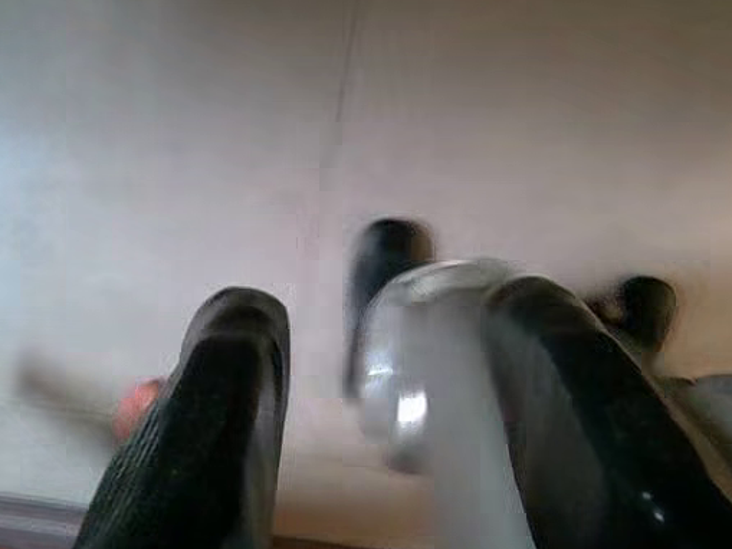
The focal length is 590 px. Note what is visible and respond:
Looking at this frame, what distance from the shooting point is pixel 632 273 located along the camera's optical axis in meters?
0.614

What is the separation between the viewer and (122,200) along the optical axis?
1.919 ft

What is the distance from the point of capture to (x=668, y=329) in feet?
1.991

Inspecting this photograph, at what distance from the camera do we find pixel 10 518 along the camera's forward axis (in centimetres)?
64.0

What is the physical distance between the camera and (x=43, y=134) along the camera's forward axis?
0.571 metres

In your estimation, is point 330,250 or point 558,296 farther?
point 330,250

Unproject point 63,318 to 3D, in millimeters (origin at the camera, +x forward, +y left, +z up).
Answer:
(607, 328, -47)

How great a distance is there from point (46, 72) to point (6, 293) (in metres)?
0.237

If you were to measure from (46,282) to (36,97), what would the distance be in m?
0.191

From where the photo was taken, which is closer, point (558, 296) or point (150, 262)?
point (558, 296)

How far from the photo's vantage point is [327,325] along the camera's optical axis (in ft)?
2.018

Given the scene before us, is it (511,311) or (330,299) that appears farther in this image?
(330,299)

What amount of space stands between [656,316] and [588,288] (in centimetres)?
7.1

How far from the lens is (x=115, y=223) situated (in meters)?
0.589

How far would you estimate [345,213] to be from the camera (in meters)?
0.594

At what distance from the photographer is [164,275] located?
601 millimetres

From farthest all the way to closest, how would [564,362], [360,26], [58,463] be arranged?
[58,463], [360,26], [564,362]

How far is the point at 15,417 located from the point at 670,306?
0.723m

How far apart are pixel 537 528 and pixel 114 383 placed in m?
0.628

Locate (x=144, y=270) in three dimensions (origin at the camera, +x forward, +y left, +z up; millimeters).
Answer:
(600, 236, 4)

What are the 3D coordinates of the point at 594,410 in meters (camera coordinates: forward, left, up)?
(0.065, -0.026, -0.015)

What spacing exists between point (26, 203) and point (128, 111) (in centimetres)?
14.7

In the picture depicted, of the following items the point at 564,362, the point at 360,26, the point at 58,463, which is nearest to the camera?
the point at 564,362
